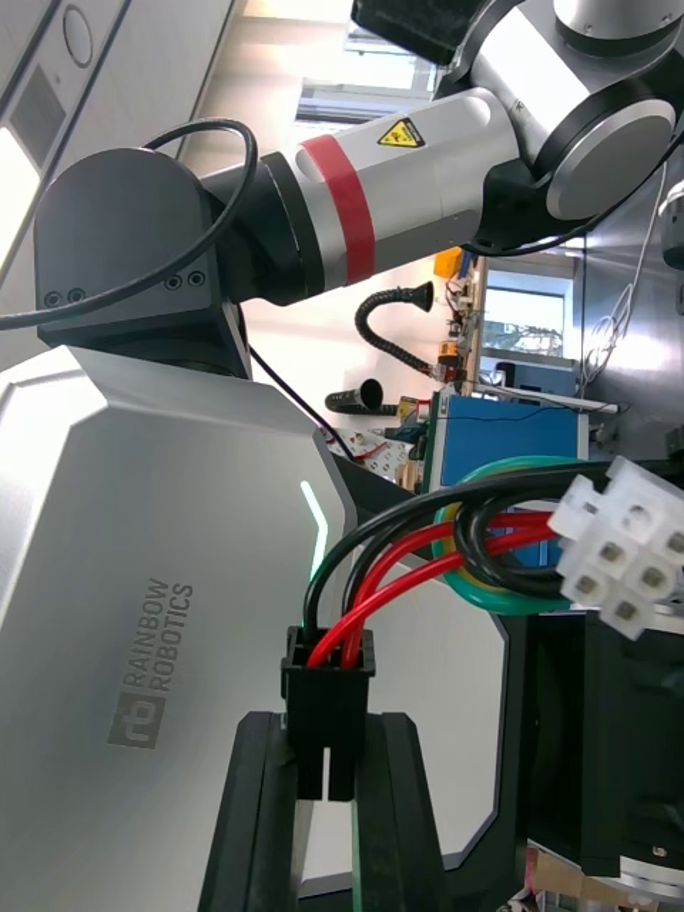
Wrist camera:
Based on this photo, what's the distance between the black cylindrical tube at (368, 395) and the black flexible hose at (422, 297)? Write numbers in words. sixty-one centimetres
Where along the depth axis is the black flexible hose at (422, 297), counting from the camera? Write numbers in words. two hundred ninety-nine centimetres
